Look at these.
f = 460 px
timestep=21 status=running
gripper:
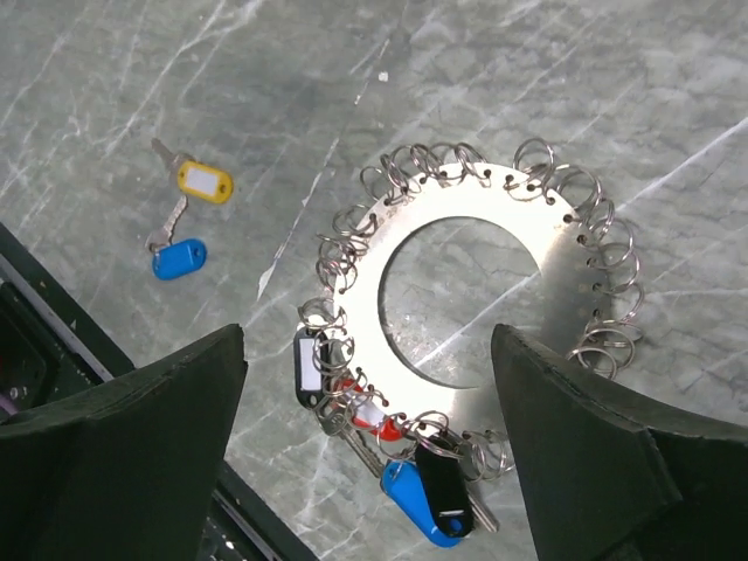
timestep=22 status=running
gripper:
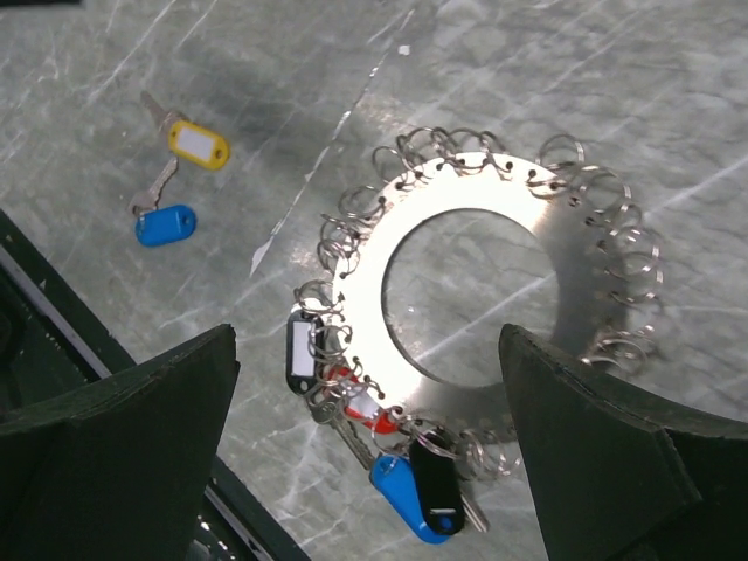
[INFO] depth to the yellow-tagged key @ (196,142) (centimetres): 29
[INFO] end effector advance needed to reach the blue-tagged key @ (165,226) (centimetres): 13
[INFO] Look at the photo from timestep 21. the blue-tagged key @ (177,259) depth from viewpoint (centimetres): 32
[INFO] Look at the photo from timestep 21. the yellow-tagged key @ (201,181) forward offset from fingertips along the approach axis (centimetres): 17
